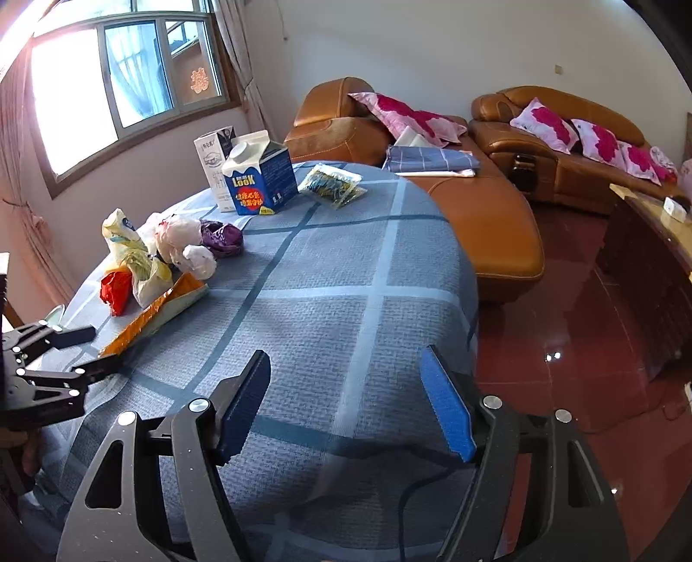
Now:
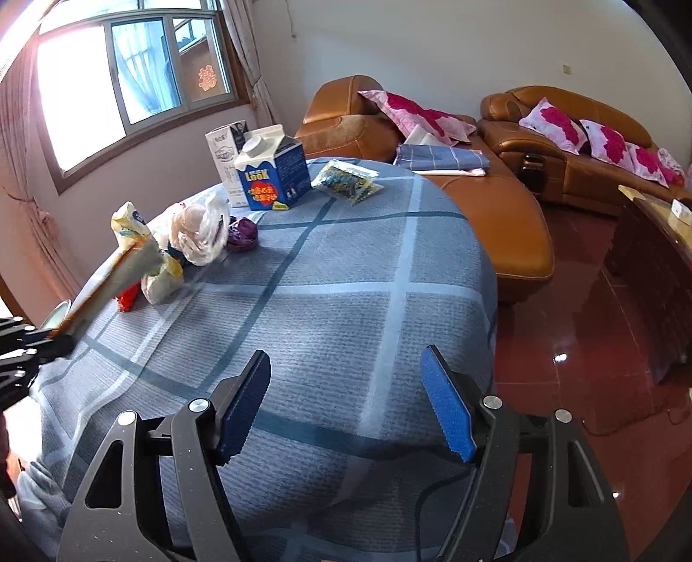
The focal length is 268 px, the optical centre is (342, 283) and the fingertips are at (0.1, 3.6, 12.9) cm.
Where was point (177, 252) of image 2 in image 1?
[165, 258]
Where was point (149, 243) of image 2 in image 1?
[139, 249]
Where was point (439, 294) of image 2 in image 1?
[416, 297]
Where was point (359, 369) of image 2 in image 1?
[335, 371]
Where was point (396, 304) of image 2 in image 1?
[373, 308]
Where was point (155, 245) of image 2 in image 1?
[144, 250]
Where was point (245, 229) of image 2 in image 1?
[230, 236]
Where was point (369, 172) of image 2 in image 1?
[353, 176]
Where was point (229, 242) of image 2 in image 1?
[215, 248]
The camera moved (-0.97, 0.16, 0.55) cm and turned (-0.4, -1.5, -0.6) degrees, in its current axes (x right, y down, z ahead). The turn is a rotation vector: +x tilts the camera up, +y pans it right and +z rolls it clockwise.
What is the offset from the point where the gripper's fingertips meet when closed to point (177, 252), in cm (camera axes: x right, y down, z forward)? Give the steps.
Same point in image 1: (165, 258)
Lens distortion: too large to triangulate
Estimated depth ≈ 23.8 cm
Right of the camera ≈ -17.2 cm
Down from the camera ≈ -3.2 cm
From the fingertips = (right, down, depth) - fingertips = (-17.2, -3.2, 23.8) - (0.1, 3.6, 12.9) = (-17.3, -6.8, 10.9) cm
If I closed now, would that point be between the fingertips? no
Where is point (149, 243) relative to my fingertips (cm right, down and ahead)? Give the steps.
Same point in image 1: (139, 249)
Lens distortion: too large to triangulate
Estimated depth ≈ 17.9 cm
Right of the camera ≈ -16.1 cm
Down from the camera ≈ -3.4 cm
From the fingertips = (right, down, depth) - fingertips = (-16.1, -3.4, 17.9) - (0.1, 3.6, 12.9) = (-16.2, -7.0, 5.0) cm
If I closed now, would that point be between the fingertips? no
